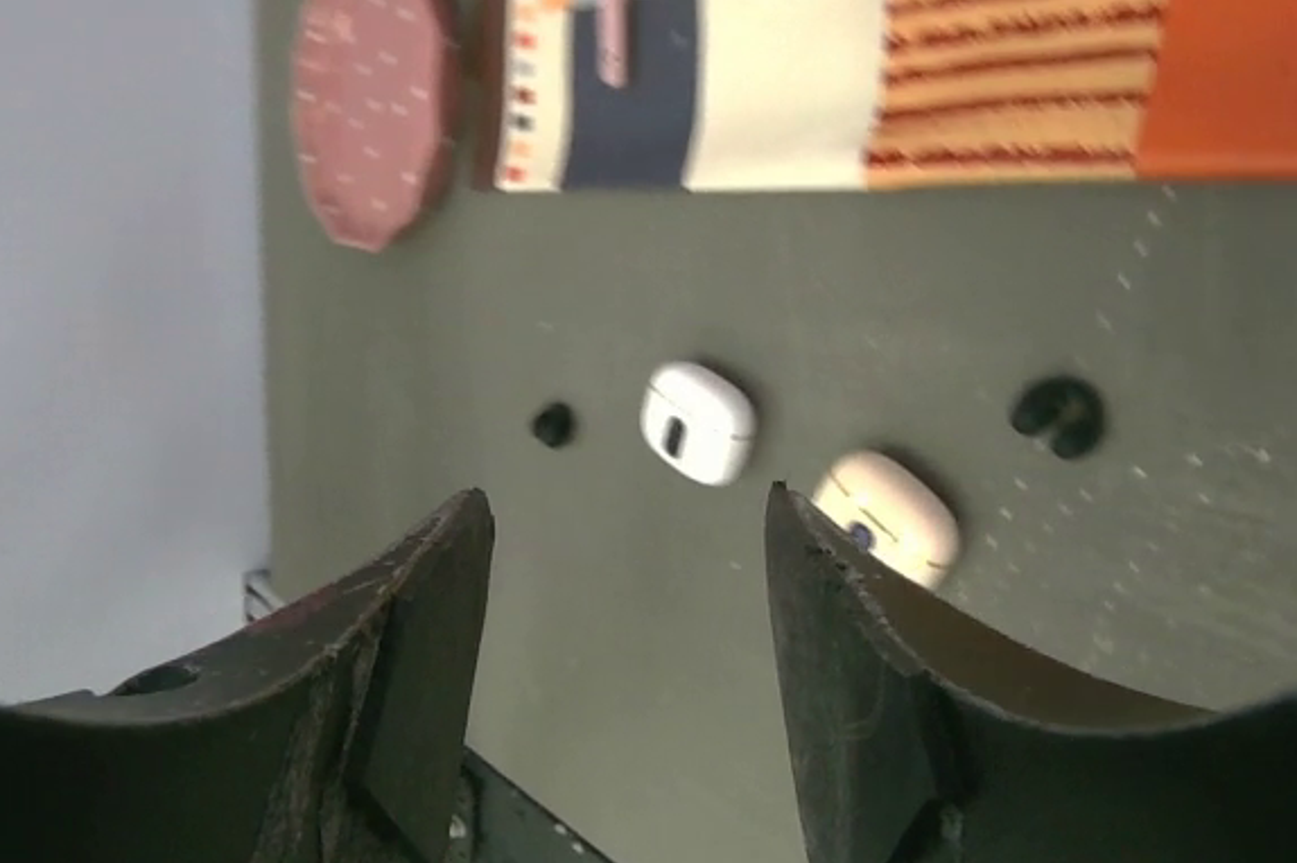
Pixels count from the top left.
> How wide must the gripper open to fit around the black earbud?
approx. 1.1 inches
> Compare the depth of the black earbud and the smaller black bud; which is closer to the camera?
the black earbud
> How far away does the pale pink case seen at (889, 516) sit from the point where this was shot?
approx. 12.2 inches
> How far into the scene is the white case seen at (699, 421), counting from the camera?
approx. 14.6 inches
